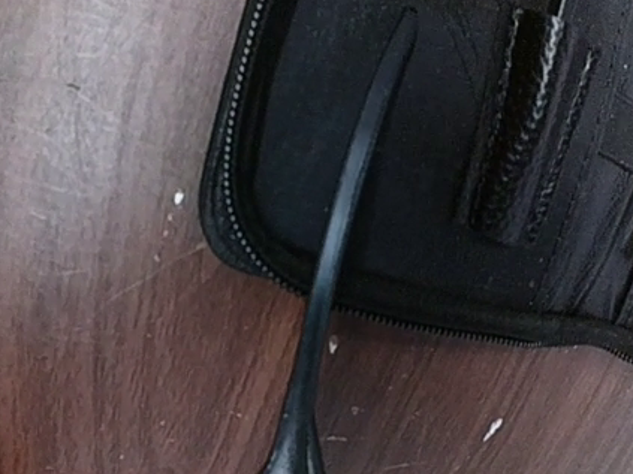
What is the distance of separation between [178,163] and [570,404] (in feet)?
0.473

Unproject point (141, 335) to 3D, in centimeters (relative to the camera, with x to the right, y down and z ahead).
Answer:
(-4.5, 2.5, 12.3)

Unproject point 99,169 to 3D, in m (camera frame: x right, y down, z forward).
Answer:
(-0.050, -0.016, 0.111)

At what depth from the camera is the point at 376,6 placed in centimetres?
10.7

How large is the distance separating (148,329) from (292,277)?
40 millimetres

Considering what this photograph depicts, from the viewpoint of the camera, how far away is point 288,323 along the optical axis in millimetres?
128

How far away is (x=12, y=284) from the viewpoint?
0.376 feet

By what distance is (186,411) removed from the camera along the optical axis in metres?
0.131

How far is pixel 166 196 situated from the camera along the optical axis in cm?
11.5

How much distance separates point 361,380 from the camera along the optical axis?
13.6 cm

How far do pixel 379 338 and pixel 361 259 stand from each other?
2.5 centimetres

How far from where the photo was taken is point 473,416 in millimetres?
146

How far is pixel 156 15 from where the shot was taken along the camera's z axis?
10.3 centimetres

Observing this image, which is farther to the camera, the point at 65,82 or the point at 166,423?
the point at 166,423

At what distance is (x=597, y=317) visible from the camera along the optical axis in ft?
0.439

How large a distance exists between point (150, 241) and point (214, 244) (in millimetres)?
16

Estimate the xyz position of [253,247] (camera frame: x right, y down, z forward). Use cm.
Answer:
(-1.4, 0.2, 11.3)

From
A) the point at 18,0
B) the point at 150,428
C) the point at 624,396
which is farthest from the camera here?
the point at 624,396

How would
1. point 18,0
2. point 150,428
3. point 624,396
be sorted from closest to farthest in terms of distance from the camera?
point 18,0
point 150,428
point 624,396

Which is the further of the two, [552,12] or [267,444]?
[267,444]

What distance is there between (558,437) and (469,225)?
0.304 feet

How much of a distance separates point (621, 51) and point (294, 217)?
3.76 inches

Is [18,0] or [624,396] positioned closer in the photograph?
[18,0]
